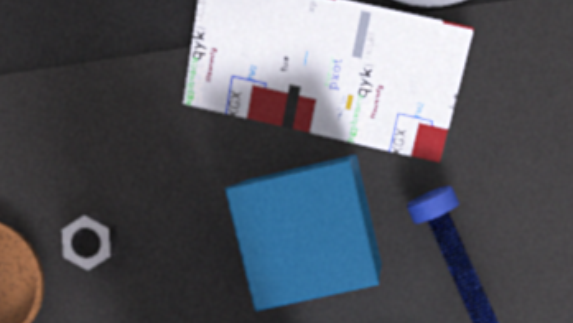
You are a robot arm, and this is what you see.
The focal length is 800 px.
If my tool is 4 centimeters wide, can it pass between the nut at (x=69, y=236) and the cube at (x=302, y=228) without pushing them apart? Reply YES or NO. YES.
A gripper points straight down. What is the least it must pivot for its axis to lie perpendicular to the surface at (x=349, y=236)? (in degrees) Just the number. 0
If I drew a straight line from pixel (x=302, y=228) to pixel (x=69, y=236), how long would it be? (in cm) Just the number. 10
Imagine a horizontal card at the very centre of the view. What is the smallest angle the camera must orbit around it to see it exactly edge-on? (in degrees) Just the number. 81
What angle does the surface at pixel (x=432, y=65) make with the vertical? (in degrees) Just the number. 79
